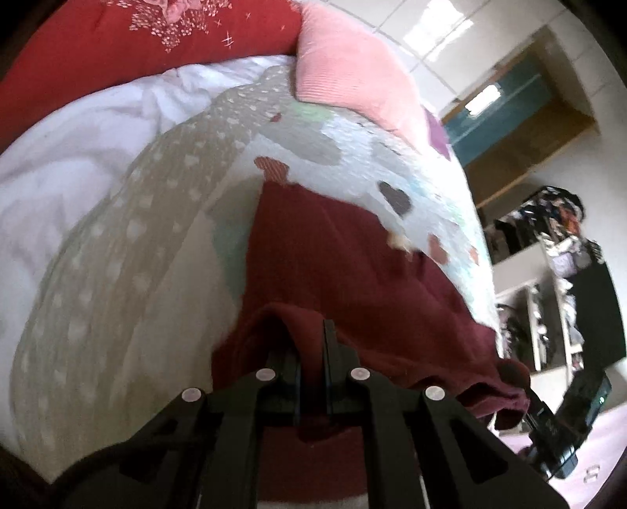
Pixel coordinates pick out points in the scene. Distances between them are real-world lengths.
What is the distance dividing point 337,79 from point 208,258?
0.406 meters

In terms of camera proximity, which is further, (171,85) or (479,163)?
(479,163)

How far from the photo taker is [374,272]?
24.7cm

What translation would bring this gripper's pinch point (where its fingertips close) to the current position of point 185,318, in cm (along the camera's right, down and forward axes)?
(-9.4, 0.6, 2.9)

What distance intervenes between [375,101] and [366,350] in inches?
18.67

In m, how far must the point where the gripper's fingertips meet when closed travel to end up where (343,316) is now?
0.081

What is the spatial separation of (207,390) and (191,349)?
0.032 m

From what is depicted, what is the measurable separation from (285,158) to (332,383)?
0.913 ft

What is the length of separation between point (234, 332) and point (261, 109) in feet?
1.037

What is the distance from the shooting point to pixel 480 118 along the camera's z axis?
2022 millimetres

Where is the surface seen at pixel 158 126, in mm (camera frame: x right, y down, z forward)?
(-173, -156, 198)

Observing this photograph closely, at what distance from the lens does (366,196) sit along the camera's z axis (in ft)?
1.106

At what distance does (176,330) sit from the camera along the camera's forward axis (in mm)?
152

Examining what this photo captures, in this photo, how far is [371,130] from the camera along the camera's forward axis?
0.447 meters

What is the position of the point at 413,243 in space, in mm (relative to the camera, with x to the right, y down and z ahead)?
(157, -33, 352)

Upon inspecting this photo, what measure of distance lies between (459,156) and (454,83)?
1.511 meters

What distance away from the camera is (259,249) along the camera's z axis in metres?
0.201

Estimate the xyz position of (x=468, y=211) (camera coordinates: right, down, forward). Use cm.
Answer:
(46.3, -15.9, 59.8)

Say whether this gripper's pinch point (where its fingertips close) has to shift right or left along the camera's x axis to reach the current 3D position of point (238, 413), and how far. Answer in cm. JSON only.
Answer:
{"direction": "left", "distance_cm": 2.1}

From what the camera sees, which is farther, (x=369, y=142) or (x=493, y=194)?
(x=493, y=194)

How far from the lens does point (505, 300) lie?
52.78 inches

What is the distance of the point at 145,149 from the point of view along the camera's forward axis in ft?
0.599

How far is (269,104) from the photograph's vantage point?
320 millimetres

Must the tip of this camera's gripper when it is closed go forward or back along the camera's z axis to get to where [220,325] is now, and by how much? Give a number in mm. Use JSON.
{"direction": "forward", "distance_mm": 42}

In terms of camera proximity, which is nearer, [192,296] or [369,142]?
[192,296]

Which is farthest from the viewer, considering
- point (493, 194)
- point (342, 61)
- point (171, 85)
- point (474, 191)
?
point (474, 191)

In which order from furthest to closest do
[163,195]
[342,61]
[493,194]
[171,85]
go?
[493,194] > [342,61] > [171,85] > [163,195]
